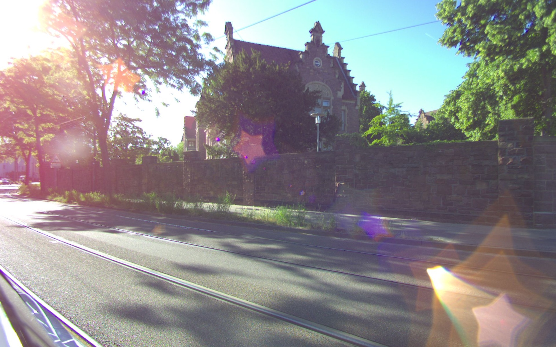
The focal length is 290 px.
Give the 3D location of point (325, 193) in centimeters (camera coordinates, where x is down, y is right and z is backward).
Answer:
(78, 197, -1100)

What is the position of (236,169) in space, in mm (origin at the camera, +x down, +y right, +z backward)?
(-164, -1825, -14062)

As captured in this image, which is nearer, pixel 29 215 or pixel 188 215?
pixel 188 215

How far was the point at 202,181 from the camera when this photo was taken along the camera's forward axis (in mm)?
15718

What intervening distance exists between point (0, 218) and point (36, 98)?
42.5 ft

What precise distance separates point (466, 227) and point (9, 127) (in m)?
43.3

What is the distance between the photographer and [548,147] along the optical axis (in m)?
7.18

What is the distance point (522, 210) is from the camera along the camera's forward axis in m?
7.40

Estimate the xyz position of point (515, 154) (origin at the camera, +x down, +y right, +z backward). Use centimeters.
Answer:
(-46, 627, -750)

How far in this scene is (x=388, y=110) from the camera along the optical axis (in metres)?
43.6

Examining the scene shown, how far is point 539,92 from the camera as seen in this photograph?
1444 centimetres

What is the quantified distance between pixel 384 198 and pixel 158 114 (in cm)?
1612

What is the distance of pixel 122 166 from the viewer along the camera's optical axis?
887 inches

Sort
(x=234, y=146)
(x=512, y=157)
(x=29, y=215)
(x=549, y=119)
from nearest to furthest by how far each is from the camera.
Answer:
(x=512, y=157)
(x=29, y=215)
(x=549, y=119)
(x=234, y=146)

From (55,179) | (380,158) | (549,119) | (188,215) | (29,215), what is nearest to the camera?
(380,158)

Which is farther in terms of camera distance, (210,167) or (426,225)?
(210,167)

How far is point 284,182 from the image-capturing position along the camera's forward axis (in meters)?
12.3

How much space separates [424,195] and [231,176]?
28.3 feet

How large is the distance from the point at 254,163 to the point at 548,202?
32.4 ft

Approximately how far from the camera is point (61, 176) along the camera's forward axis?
30.4 meters

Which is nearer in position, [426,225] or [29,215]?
[426,225]

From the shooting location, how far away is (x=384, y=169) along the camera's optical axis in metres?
9.66

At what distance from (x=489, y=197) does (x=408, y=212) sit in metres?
2.11
